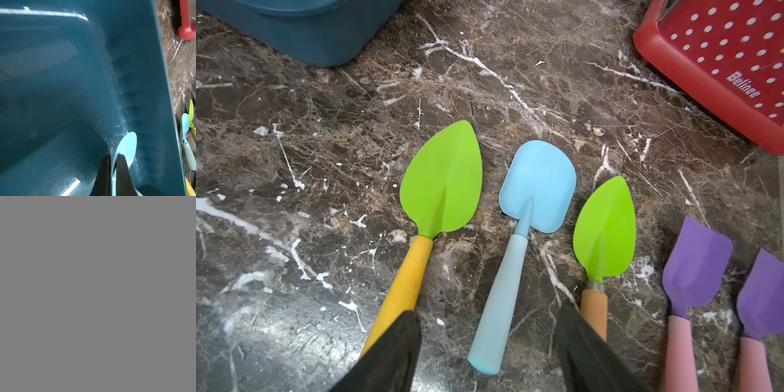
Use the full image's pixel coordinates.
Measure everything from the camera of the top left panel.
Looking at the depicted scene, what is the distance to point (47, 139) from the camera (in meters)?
0.11

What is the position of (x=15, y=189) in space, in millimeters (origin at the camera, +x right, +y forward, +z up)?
(-66, 99, -70)

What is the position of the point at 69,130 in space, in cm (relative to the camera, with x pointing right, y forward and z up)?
(-2.9, 12.1, -3.2)

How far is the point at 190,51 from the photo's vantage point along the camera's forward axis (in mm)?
382

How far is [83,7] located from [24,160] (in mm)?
136

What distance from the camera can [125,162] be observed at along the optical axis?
3.13 inches

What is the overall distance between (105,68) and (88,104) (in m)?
0.05

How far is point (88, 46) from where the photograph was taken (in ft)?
0.40

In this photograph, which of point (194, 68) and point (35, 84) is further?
point (194, 68)

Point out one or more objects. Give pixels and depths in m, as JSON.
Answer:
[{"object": "box walls", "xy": [157, 85], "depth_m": 0.119}]

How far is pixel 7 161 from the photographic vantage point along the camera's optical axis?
96mm

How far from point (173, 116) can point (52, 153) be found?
0.459ft

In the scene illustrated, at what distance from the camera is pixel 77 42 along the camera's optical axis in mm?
115

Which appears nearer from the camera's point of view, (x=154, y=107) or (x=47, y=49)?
(x=47, y=49)

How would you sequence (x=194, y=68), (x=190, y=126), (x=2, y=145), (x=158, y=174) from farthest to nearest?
(x=194, y=68)
(x=190, y=126)
(x=158, y=174)
(x=2, y=145)

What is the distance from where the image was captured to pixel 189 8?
24.7cm

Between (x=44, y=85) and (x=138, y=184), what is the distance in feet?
0.73

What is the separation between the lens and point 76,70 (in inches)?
4.65
